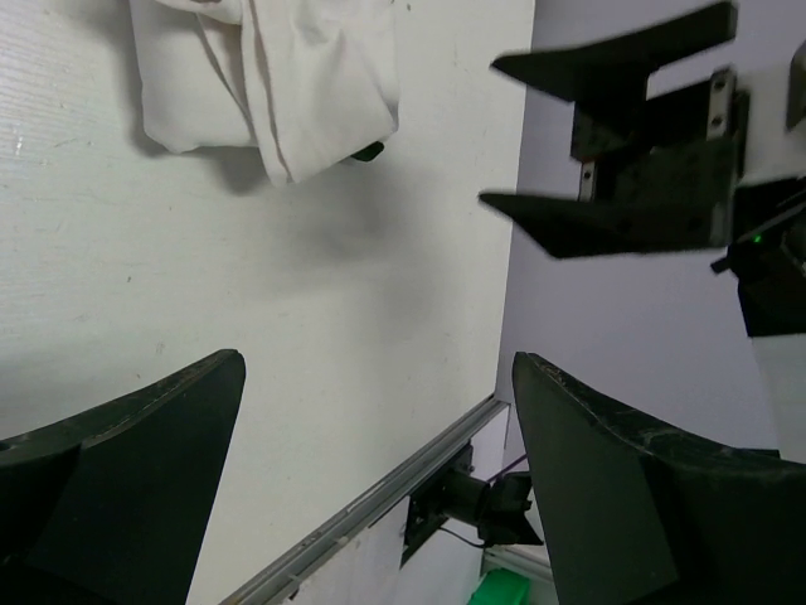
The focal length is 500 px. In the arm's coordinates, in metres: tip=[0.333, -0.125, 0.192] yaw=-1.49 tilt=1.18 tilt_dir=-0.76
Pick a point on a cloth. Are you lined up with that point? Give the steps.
Cloth: pixel (292, 78)
Spot straight below the gripper: (59, 303)
Error right in the image ≈ 0.108 m
Error up in the image ≈ 0.113 m
Image right, in the arm's axes = (cos(yaw), sin(yaw)) = (cos(-1.49), sin(-1.49)) = (0.081, -0.997)
Image up, in the arm's axes = (-sin(yaw), cos(yaw)) = (0.997, 0.081)
Move = error right × image right + error up × image up = 0.108 × (0.081, -0.997) + 0.113 × (0.997, 0.081) = (0.121, -0.099) m
Target = tip + move = (0.333, -0.125) + (0.121, -0.099) = (0.454, -0.224) m
Length of the move = √(0.121² + (-0.099)²) = 0.156 m
Lined up (within 0.02 m)? 0.156 ≥ 0.02, so no
